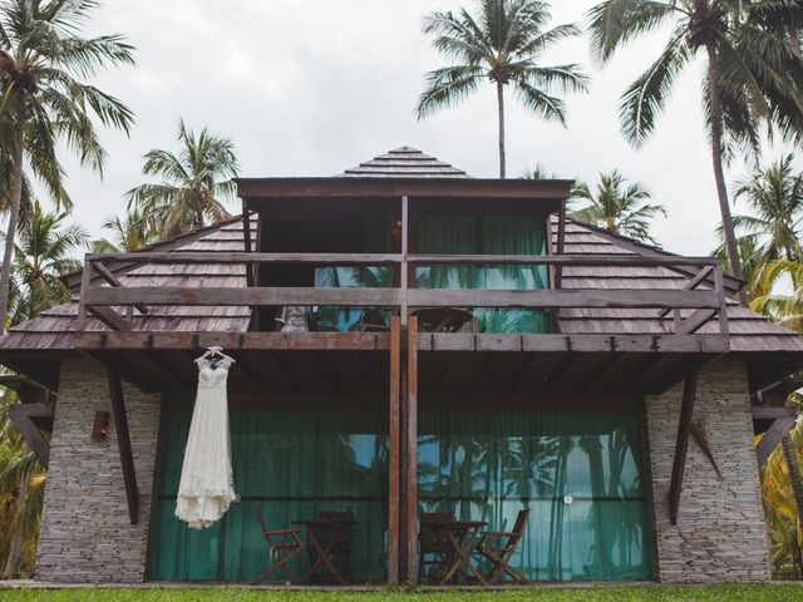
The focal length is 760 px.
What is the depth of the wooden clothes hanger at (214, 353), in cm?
716.4
